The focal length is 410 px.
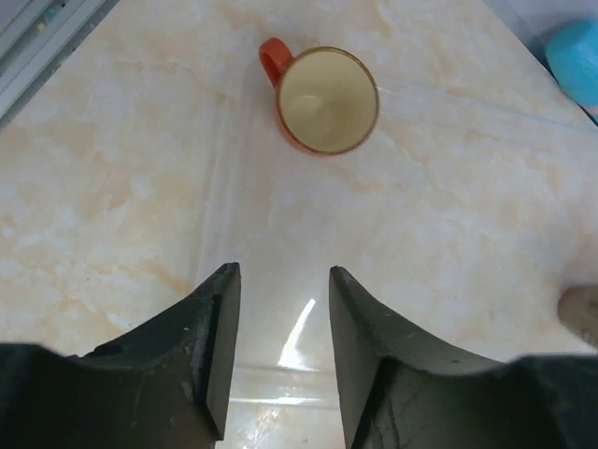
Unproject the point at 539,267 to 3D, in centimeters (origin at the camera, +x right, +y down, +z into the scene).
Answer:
(20.8, 3.7, 35.6)

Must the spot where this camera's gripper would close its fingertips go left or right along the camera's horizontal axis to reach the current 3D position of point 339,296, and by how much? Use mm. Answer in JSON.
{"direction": "right", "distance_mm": 18}

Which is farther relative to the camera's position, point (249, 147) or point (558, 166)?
point (558, 166)

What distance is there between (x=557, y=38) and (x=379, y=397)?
0.367m

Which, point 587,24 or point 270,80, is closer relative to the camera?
point 270,80

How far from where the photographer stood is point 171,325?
87mm

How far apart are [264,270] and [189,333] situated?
213mm

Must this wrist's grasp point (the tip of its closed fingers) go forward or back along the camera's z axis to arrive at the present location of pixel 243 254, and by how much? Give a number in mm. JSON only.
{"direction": "forward", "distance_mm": 142}

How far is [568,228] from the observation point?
36.1cm

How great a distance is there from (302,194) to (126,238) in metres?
0.128

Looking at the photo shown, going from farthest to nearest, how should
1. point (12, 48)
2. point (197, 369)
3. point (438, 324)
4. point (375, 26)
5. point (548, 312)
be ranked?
1. point (548, 312)
2. point (438, 324)
3. point (375, 26)
4. point (12, 48)
5. point (197, 369)

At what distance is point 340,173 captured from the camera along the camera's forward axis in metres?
0.306

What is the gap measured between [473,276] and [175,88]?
0.275 meters

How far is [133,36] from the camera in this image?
26.5 cm

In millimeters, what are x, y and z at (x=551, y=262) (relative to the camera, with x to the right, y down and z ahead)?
(220, 33, 359)

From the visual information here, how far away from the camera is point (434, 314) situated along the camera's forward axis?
13.12 inches

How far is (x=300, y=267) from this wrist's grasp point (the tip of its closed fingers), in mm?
154

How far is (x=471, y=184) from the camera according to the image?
335 millimetres

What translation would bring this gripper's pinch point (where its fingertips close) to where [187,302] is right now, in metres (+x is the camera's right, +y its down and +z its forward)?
(-0.022, 0.001, -0.046)

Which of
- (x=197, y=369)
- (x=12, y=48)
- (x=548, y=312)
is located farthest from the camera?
(x=548, y=312)

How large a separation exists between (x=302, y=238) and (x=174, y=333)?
0.725 feet

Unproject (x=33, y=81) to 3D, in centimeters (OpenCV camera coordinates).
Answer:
(-17.4, -9.3, 25.5)

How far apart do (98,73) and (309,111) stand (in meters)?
0.145

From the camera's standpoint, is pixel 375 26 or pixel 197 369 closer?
pixel 197 369

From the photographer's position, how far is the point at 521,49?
341 mm

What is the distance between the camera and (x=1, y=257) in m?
0.252

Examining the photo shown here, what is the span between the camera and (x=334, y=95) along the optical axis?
11.04 inches
